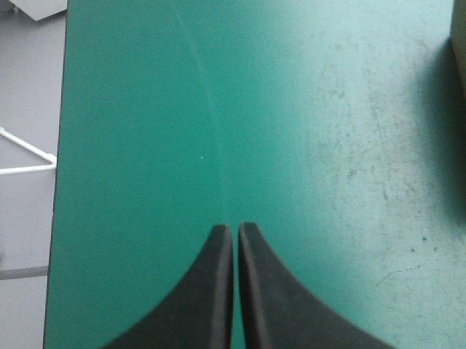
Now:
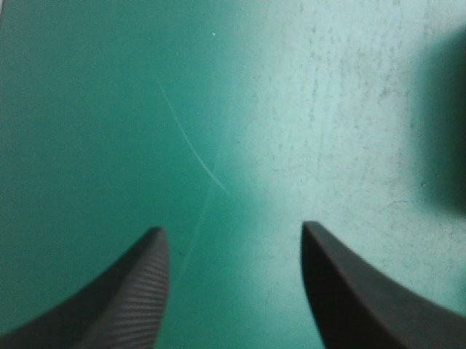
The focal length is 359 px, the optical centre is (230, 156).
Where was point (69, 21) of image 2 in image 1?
[103, 174]
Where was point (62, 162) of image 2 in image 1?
[105, 283]
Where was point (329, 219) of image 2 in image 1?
[328, 299]
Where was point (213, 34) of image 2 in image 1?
[203, 158]
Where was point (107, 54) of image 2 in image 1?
[130, 192]
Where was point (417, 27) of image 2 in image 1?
[365, 113]
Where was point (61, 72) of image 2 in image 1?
[100, 212]
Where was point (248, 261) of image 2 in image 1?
out of view
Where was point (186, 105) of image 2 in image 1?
[190, 218]
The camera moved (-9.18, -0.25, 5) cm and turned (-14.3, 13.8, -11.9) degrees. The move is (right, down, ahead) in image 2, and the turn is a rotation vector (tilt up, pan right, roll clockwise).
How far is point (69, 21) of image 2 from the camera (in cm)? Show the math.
Match in image 1: (103, 174)
Lens distortion: small
Corrected for the turn = (103, 174) rotated by (14.3, -13.8, 11.9) degrees = (-2, 39)
Disparity in x = -2 - 69 = -71 px
Pixels from centre = -2 - 230 = -232 px
Depth = (focal length * move right - pixels from centre * move ahead) / disparity = (359 * (-9.18) - (-232) * 5) / (-71) = (-3295.62 - (-1160)) / (-71) = -2135.62 / (-71) = 30.1 cm
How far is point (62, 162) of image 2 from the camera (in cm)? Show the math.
Match in image 1: (105, 283)
Lens distortion: small
Corrected for the turn = (105, 283) rotated by (14.3, -13.8, 11.9) degrees = (-11, 159)
Disparity in x = -11 - 62 = -73 px
Pixels from centre = -11 - 230 = -241 px
Depth = (focal length * move right - pixels from centre * move ahead) / disparity = (359 * (-9.18) - (-241) * 5) / (-73) = (-3295.62 - (-1205)) / (-73) = -2090.62 / (-73) = 28.6 cm
